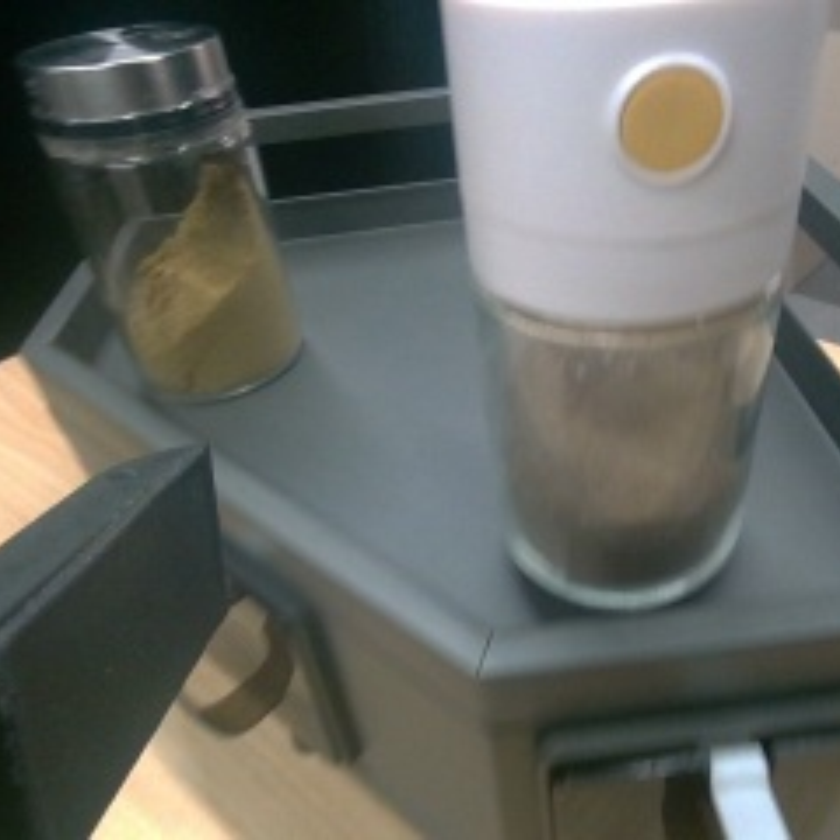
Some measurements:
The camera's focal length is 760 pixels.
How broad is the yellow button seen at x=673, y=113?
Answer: 1.4 cm
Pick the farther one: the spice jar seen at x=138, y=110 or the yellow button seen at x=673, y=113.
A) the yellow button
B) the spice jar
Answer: B
